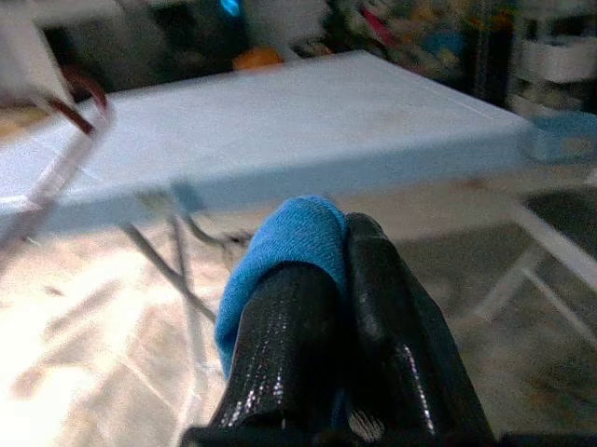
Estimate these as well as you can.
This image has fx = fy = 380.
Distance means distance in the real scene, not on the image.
Prompt: Please determine how far apart pixel <494, 367> and pixel <132, 350> are.
Response: The distance is about 99.7 centimeters.

Prompt: Please determine how far apart pixel <19, 418> and pixel <568, 362> are.
Response: The distance is about 138.1 centimeters.

Prompt: Please determine how far apart pixel <158, 353> and pixel <145, 341> are.
Response: The distance is about 7.6 centimeters.

Prompt: Please report the distance between the lens and pixel <19, 418>.
Response: Pixel <19, 418> sits about 100.1 centimeters away.

Prompt: How far back from the lens is pixel <568, 362>?
Response: Roughly 88.9 centimeters.

Prompt: Which is the more distant of pixel <145, 341> and pixel <494, 367>?
Response: The farther one is pixel <145, 341>.

Prompt: distance from camera to pixel <84, 376>?
Response: Around 108.3 centimeters.

